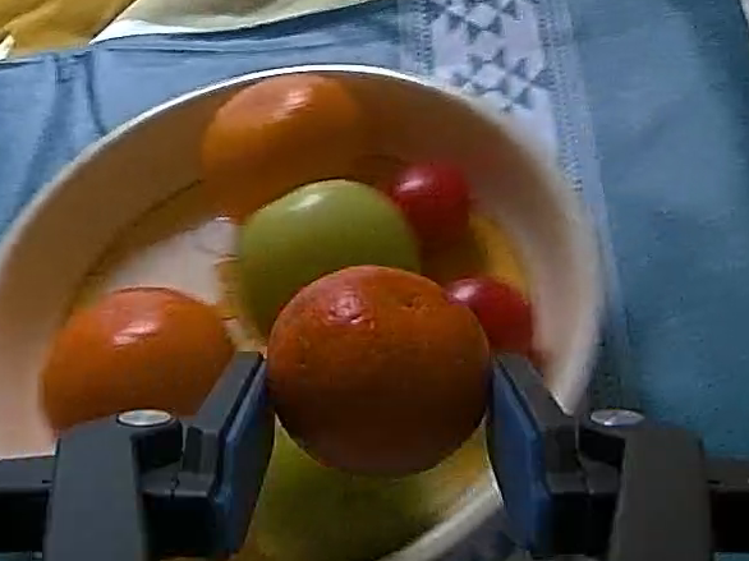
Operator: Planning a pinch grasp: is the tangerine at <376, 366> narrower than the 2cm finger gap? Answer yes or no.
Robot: No.
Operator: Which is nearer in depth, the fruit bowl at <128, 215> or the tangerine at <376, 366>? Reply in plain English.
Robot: Looking at the fruit bowl at <128, 215> and the tangerine at <376, 366>, the camera sits closer to the tangerine.
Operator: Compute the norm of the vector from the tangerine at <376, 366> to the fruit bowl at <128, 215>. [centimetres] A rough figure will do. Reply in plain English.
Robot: Between the tangerine at <376, 366> and the fruit bowl at <128, 215>, the distance is 24cm.
